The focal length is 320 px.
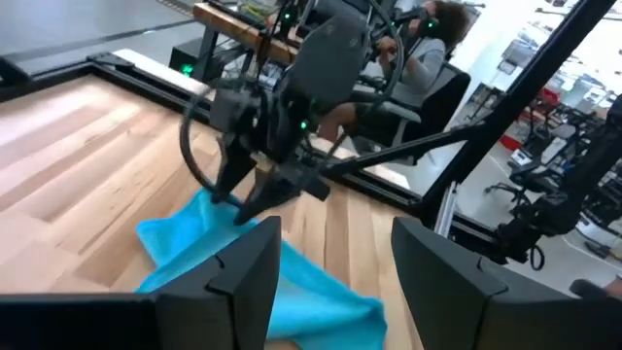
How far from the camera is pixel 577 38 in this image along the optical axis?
17.95 inches

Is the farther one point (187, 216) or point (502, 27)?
point (502, 27)

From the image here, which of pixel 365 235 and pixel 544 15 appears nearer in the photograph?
pixel 365 235

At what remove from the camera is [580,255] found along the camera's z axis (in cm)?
305.2

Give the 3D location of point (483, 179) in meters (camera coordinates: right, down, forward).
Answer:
(2.024, 0.019, 3.729)

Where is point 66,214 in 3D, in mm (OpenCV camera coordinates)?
(-270, 40, 340)

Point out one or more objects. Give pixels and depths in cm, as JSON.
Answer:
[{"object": "turquoise towel", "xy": [302, 301], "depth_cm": 38.1}]

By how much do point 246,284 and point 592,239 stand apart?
14.795 ft

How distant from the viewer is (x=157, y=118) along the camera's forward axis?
56.6 centimetres

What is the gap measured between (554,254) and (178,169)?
11.384 feet

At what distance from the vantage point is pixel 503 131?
0.560 metres

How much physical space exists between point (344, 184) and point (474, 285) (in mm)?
595

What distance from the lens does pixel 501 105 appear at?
21.32 inches

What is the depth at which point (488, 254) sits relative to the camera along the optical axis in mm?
720

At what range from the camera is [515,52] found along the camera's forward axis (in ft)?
11.048

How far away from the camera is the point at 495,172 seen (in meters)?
4.121

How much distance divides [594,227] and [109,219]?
174.18 inches

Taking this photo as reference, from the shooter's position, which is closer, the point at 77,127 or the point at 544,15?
the point at 77,127
